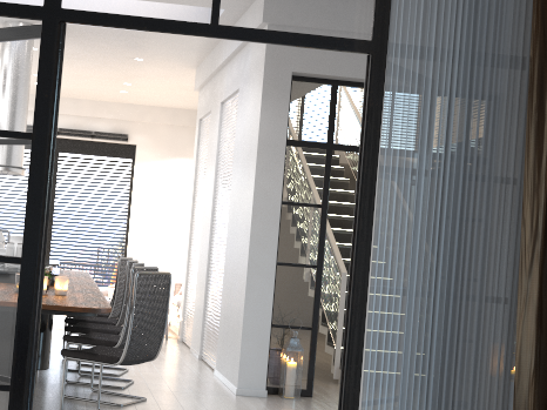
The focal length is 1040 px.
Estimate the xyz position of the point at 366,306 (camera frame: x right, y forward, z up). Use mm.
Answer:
(389, 4463, -427)

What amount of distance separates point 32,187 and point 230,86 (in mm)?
6318

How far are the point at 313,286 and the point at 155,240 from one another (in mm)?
8199

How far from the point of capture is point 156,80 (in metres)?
14.0

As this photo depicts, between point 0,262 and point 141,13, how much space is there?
1.19 meters

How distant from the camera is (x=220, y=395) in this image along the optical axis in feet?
27.8

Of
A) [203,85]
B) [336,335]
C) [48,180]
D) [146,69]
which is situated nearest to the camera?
[48,180]

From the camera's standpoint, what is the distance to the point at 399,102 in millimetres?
4256

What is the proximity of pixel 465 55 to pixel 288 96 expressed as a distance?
445cm

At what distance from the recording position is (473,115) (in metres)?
4.33

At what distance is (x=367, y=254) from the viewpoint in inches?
176

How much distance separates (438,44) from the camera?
4.28m

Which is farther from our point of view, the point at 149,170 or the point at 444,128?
the point at 149,170

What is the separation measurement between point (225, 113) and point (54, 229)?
7.00 meters

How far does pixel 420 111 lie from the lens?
426 cm

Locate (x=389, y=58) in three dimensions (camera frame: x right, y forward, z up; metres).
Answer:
(0.46, 4.26, 0.59)

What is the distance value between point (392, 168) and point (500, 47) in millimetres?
661

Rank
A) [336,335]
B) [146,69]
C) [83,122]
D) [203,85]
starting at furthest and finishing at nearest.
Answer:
[83,122] → [146,69] → [203,85] → [336,335]

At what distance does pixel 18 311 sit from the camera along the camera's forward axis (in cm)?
417

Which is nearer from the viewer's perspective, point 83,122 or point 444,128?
point 444,128

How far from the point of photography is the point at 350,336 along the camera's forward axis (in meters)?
4.45

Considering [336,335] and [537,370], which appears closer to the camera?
[537,370]

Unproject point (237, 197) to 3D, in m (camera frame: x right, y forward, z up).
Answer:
(-0.33, 9.39, 0.06)
